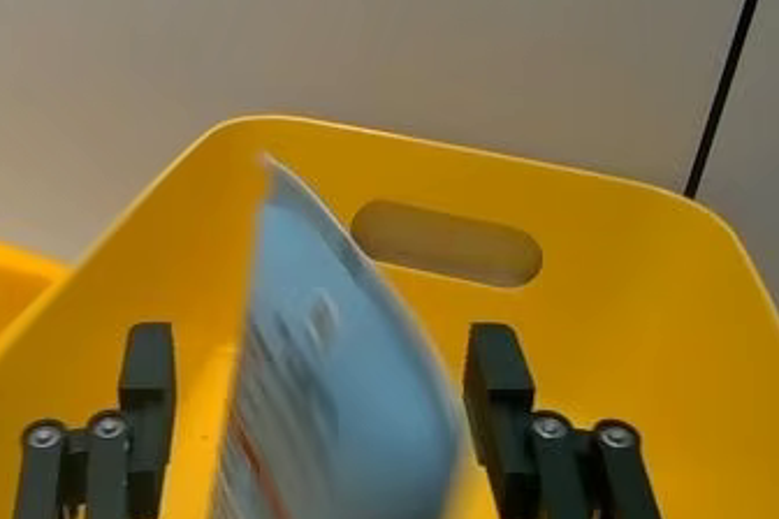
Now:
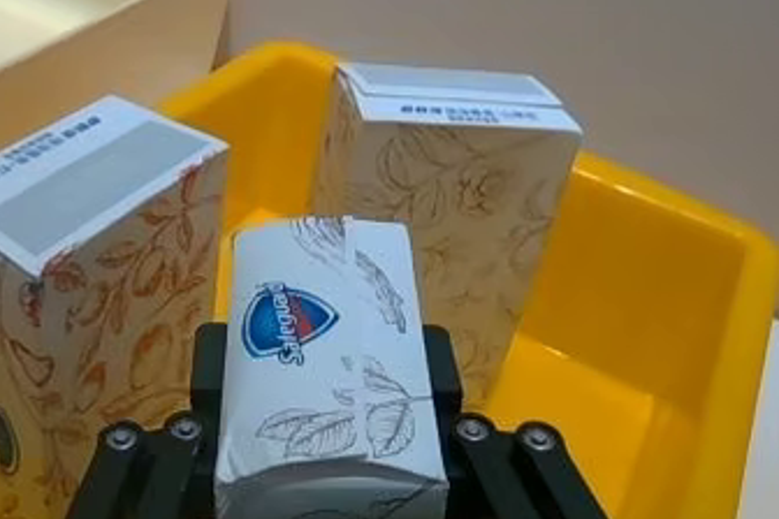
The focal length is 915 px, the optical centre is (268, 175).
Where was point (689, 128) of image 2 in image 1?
[100, 189]
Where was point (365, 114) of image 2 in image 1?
out of view
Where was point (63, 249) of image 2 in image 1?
out of view
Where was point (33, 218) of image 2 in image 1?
out of view
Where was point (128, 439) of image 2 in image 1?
on the gripper
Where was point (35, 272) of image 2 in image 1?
out of view
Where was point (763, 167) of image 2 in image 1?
hidden
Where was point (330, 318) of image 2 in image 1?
out of view
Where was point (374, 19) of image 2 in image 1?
out of view
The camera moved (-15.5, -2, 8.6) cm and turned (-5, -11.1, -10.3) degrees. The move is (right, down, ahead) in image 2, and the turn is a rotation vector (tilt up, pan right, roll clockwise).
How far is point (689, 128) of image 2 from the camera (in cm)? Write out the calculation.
Match in image 1: (100, 189)
Lens distortion: small
Corrected for the turn = (100, 189) rotated by (5, 11.1, 10.3) degrees = (285, 96)
Disparity in x = 285 - 689 = -404 px
Pixels from centre = 285 - 268 = 17 px
Depth = (focal length * move right - pixels from centre * move ahead) / disparity = (915 * (-15.5) - 17 * 8.6) / (-404) = (-14182.5 - 146.2) / (-404) = -14328.7 / (-404) = 35.5 cm
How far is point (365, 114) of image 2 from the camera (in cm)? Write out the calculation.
Match in image 1: out of view, so can't triangulate
Estimated depth: about 22.2 cm
